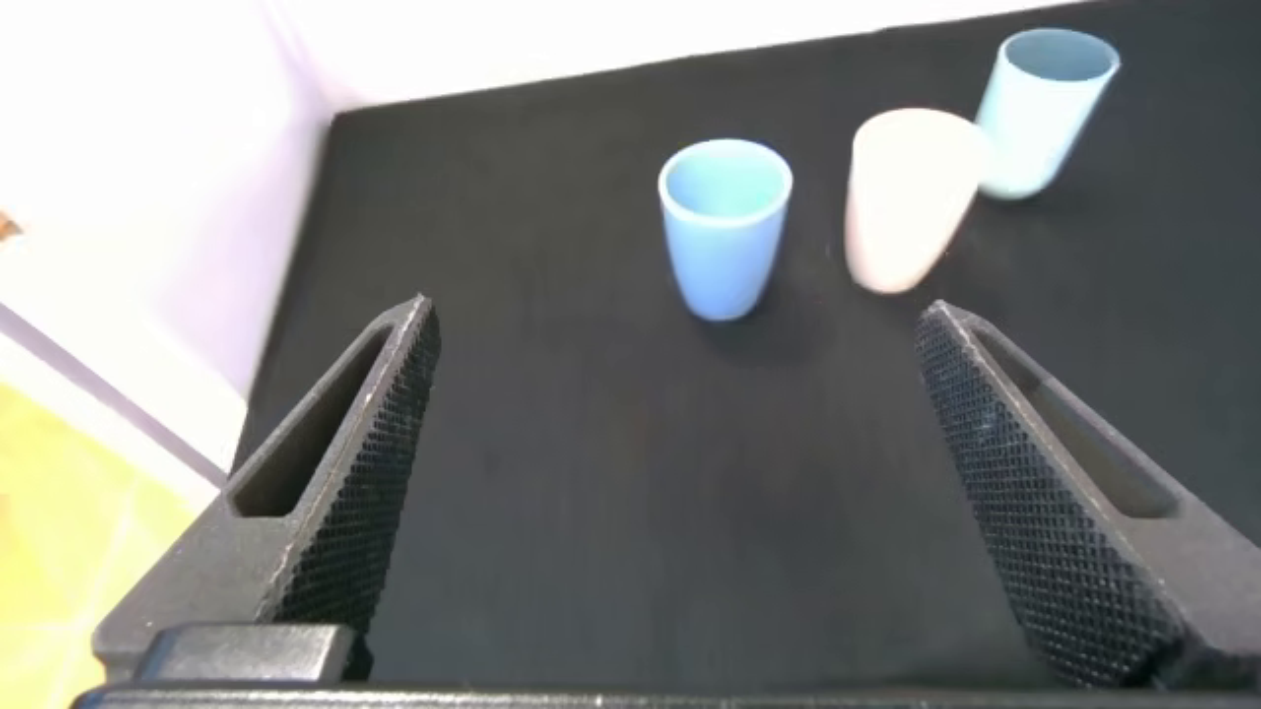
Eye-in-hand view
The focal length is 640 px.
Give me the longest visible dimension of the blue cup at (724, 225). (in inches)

5 inches

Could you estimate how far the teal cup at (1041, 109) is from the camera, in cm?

41 centimetres

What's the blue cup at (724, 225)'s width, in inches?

3 inches

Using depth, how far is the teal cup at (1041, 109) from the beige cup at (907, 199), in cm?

13 centimetres

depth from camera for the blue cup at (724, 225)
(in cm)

36 centimetres

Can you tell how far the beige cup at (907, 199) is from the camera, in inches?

15 inches

